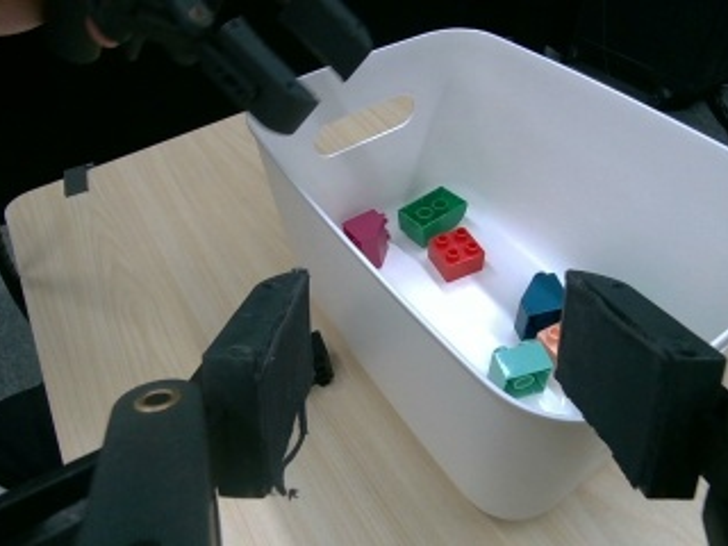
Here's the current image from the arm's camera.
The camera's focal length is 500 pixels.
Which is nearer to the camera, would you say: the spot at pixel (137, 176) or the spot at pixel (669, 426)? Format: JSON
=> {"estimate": "spot at pixel (669, 426)"}
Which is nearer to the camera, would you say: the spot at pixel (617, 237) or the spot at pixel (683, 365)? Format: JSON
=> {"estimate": "spot at pixel (683, 365)"}
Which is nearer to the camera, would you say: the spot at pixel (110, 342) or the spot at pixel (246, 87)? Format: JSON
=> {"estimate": "spot at pixel (246, 87)"}
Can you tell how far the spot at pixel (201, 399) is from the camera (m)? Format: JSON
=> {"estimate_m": 0.071}
